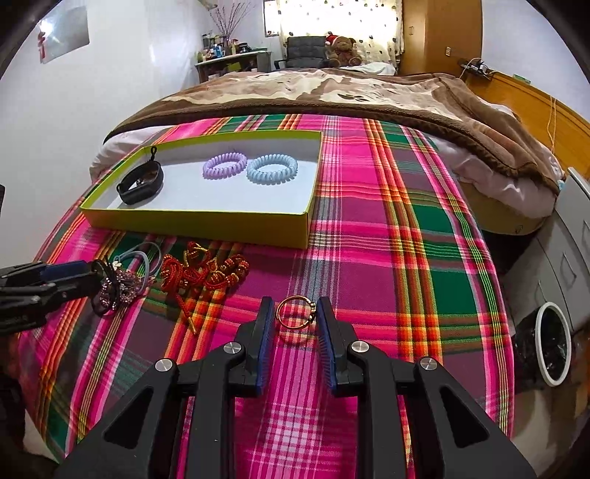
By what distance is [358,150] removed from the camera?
27.0 centimetres

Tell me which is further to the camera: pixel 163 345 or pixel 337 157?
pixel 337 157

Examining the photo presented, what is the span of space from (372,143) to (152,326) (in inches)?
12.93

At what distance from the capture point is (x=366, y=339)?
0.398 feet

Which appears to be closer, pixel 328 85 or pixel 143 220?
pixel 143 220

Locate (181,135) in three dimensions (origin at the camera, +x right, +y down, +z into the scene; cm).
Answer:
(-22.0, -22.2, 37.0)

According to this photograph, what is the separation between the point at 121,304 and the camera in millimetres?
139

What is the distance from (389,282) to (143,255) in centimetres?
19.8

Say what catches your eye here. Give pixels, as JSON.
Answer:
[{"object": "gold ring", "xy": [295, 315]}]

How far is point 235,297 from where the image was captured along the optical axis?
0.14 m

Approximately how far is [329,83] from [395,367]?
4.048 ft

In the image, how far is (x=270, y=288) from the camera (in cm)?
14.8

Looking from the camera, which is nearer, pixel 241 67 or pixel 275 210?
pixel 275 210

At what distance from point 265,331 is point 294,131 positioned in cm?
22.9

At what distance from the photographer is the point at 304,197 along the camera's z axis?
206 mm

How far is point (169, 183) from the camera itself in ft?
0.79

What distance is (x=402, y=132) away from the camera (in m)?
0.31

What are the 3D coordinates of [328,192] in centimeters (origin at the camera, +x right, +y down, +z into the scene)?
(3.3, -5.3, 21.2)
